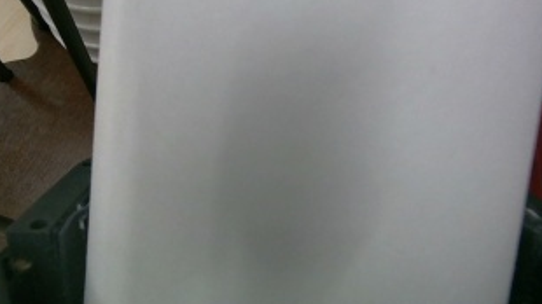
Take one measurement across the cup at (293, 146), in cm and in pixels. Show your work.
Physical size ~ 7.0 cm
Endpoints: (93, 146), (534, 146)
Apparent size = 534 - 93 = 441 px
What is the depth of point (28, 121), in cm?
19.4
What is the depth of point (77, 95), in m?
0.202
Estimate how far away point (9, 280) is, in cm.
6.3
